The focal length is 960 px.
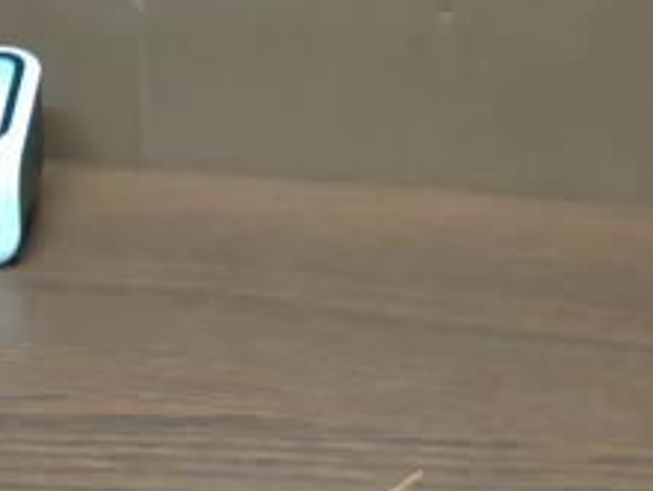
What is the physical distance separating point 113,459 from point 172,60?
0.312 metres

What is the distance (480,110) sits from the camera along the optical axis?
61.4 centimetres

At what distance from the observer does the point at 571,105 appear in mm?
607

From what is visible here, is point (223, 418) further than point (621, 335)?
No

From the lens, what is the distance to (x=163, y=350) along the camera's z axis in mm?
456

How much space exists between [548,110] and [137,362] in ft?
1.027

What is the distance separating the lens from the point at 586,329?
49.4 cm

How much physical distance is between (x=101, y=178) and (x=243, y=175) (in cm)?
9.5

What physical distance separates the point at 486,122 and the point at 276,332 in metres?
0.224

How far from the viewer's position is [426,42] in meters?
0.597

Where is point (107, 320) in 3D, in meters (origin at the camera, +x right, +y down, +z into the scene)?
(-0.110, 0.037, 0.477)

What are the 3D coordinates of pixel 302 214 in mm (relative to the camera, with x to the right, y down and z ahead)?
(-15, -20, 598)

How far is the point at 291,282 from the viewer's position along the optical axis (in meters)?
0.521

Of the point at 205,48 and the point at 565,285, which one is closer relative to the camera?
the point at 565,285

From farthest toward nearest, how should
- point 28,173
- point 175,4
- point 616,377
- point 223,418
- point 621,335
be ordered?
point 175,4
point 28,173
point 621,335
point 616,377
point 223,418

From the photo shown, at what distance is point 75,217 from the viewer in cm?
57.8

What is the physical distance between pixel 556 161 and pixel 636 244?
0.077 m

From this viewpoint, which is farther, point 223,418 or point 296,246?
point 296,246

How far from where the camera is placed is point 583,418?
428mm

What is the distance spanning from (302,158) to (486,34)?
143 millimetres

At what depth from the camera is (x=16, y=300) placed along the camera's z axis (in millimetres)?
489

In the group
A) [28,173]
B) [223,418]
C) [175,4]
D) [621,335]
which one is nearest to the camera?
[223,418]

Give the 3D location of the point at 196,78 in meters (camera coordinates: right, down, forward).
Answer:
(-0.086, -0.110, 0.623)
